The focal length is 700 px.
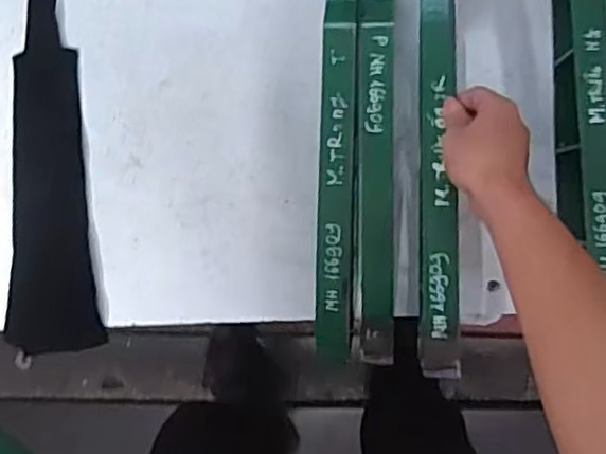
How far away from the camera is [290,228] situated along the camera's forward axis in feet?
2.46

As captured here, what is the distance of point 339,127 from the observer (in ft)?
2.16

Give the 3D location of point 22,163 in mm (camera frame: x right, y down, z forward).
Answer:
(-317, -73, 783)

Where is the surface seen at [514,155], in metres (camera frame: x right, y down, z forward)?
(0.165, -0.057, 0.540)

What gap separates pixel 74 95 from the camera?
2.523 ft

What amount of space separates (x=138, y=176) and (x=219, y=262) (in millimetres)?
133

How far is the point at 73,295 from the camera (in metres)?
0.78

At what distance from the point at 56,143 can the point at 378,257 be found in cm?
38.6

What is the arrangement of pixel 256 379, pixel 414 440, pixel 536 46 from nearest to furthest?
pixel 536 46 < pixel 414 440 < pixel 256 379

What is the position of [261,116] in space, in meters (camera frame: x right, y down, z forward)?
(-0.045, -0.120, 0.749)

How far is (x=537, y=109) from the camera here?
0.71 m

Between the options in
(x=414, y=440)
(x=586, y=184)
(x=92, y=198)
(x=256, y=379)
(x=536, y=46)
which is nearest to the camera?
(x=586, y=184)

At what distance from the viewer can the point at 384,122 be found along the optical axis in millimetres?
656

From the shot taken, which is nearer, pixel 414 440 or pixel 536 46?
pixel 536 46

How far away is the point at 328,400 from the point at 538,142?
810 millimetres

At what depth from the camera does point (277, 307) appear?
2.466 ft

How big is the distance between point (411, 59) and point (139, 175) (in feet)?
1.05

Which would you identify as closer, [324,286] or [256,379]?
[324,286]

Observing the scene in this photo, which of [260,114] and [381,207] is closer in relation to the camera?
[381,207]

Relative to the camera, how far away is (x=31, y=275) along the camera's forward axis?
0.79 meters

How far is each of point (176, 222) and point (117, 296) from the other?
10.6 centimetres

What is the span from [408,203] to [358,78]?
0.491 feet

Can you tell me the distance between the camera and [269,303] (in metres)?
0.75
